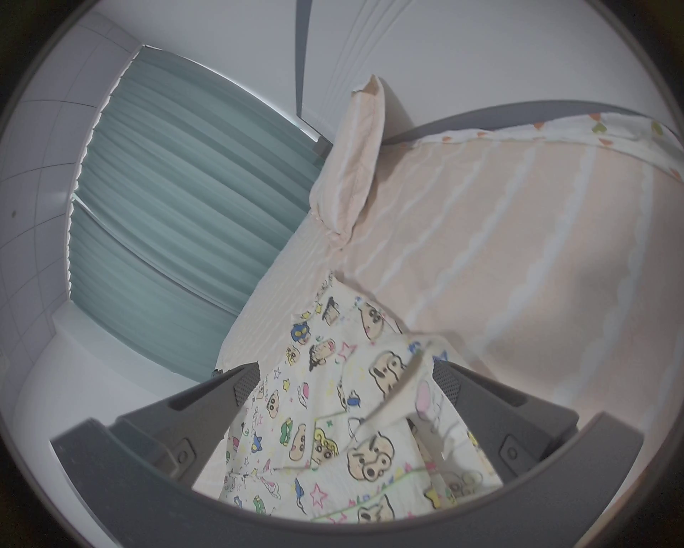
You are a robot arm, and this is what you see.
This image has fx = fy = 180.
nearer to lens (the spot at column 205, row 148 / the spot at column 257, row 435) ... the spot at column 257, row 435
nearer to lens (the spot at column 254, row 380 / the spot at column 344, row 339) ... the spot at column 254, row 380
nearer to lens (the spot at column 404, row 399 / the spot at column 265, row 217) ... the spot at column 404, row 399
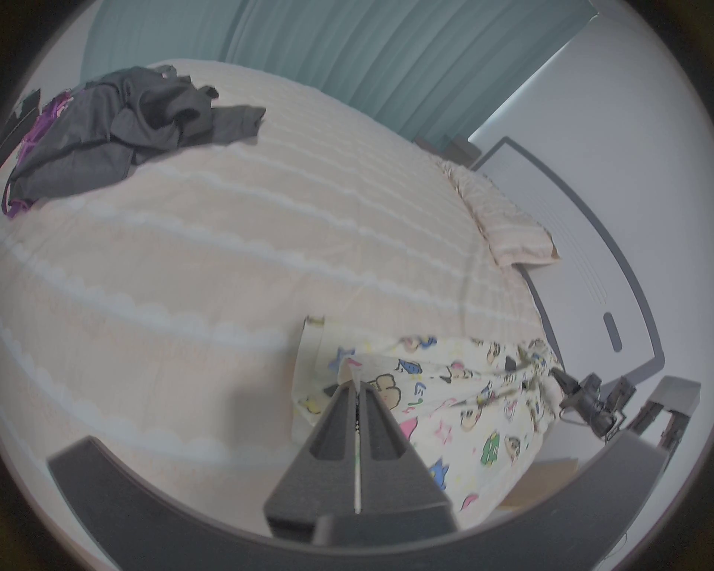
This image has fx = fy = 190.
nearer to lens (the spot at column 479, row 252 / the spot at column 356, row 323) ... the spot at column 356, row 323
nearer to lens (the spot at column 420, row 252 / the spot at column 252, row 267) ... the spot at column 252, row 267
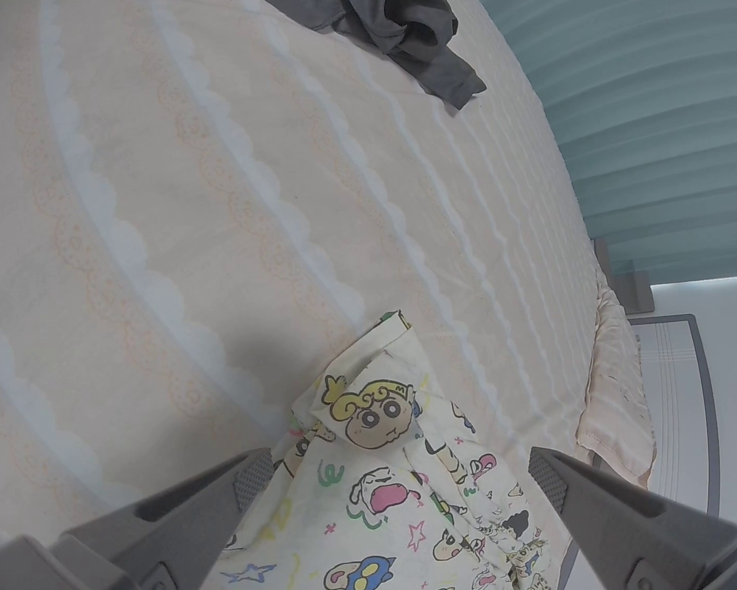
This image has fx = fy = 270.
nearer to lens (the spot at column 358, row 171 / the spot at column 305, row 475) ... the spot at column 305, row 475
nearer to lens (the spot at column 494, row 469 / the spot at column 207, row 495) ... the spot at column 207, row 495
